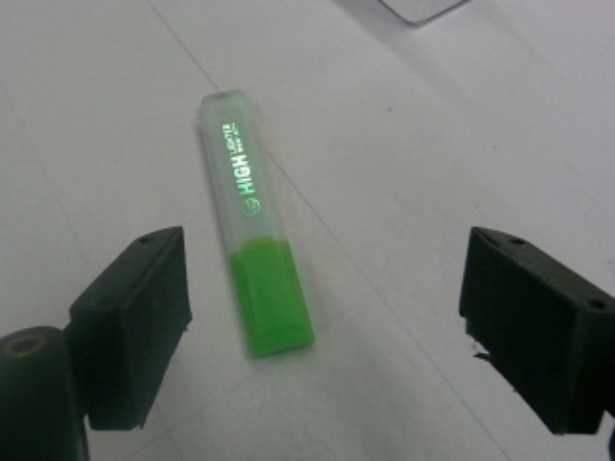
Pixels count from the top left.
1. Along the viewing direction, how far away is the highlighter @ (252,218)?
16.4 centimetres.
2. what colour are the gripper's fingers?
the gripper's fingers are black.
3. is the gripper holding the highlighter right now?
no, the highlighter is lying on the surface between the open fingers.
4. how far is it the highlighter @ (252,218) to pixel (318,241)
3.0 centimetres.
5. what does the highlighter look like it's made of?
plastic
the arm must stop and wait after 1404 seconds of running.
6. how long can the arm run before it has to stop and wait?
1404 seconds
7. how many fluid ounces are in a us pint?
there are 16 us fluid ounces in a us pint.
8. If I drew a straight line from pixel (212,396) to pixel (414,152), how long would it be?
13.6 centimetres.
